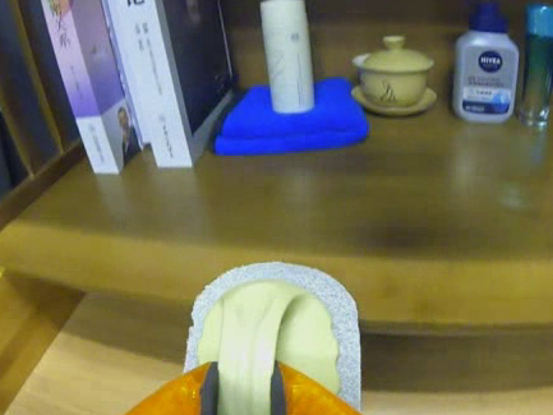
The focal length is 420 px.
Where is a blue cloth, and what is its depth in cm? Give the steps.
Location: (258, 130)
Opposite edges: (221, 126), (360, 109)
Span in pixels = √((360 − 221)² + (126 − 109)²) = 140 px
Actual span ≈ 12.6 cm
Depth = focal length × actual span / span in pixels = 420 × 12.6 / 140 = 37.8 cm
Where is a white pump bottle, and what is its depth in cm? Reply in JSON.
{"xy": [286, 35], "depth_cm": 35.3}
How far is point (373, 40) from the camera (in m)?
0.427
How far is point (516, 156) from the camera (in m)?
0.308
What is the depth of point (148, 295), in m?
0.233
